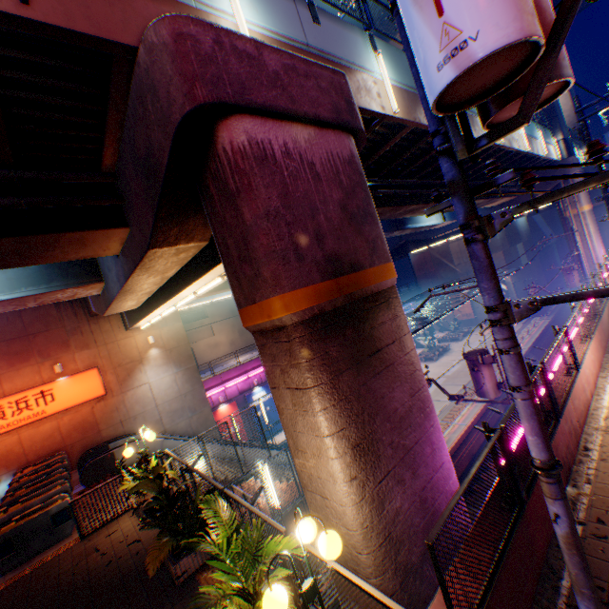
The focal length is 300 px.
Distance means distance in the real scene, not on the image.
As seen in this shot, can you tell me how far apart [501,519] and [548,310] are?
146 ft

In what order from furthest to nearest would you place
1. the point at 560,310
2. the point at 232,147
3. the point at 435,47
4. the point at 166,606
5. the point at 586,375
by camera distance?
the point at 560,310 → the point at 586,375 → the point at 166,606 → the point at 232,147 → the point at 435,47

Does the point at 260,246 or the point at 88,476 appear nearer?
the point at 260,246

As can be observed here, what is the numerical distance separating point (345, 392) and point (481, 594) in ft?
9.00

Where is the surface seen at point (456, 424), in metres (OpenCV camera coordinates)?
(10.02, 7.94, 20.09)

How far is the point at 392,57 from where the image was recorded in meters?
9.80

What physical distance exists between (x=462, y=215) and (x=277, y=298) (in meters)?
2.65

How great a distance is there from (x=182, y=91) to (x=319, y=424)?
206 inches

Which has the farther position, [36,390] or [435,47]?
[36,390]

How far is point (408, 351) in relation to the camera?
20.6 feet

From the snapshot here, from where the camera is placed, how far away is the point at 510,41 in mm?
2037

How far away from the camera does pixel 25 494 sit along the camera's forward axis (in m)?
11.4

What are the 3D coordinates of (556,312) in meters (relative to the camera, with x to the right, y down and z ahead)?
(30.97, 1.00, 37.47)

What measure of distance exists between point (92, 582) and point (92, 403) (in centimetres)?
1175

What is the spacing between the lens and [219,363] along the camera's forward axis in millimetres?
44875

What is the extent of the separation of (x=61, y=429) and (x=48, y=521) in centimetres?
802

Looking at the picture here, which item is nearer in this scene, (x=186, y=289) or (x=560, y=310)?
(x=186, y=289)

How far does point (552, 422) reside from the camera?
5.85m

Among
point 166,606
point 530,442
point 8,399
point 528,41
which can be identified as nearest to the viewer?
point 528,41

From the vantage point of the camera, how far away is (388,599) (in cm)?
341

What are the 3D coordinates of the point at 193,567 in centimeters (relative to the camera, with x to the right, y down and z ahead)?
(-230, 547, 633)

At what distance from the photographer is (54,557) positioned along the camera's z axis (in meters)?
8.57

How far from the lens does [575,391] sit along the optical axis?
7.31 metres
